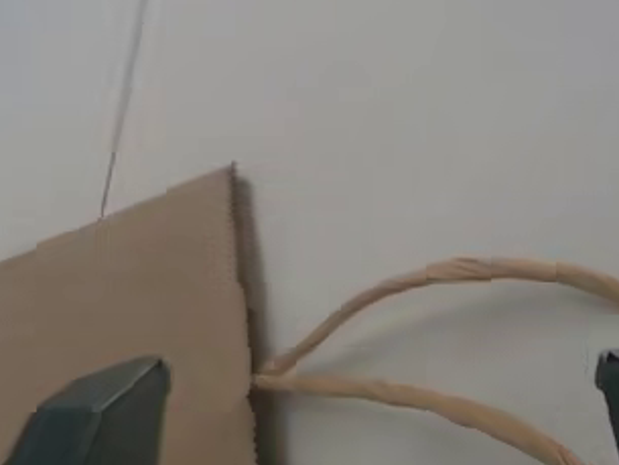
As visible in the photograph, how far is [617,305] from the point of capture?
0.421 feet

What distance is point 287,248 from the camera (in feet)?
0.609

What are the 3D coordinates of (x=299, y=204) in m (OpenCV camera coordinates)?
(-0.002, -0.006, 0.191)

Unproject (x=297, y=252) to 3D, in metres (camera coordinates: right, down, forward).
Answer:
(-0.003, 0.005, 0.182)

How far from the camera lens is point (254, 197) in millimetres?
204

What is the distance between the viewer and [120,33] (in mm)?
297

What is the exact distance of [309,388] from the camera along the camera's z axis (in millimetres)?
156

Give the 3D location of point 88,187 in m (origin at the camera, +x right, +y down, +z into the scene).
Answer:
(-0.071, -0.014, 0.258)

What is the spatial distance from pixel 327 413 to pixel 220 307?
0.042 meters

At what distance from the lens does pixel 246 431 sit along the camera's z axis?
16.0 centimetres

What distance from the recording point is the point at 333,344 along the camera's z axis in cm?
16.1

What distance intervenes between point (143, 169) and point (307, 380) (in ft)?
0.382

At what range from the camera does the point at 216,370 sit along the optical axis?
0.174m

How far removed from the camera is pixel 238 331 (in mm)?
175
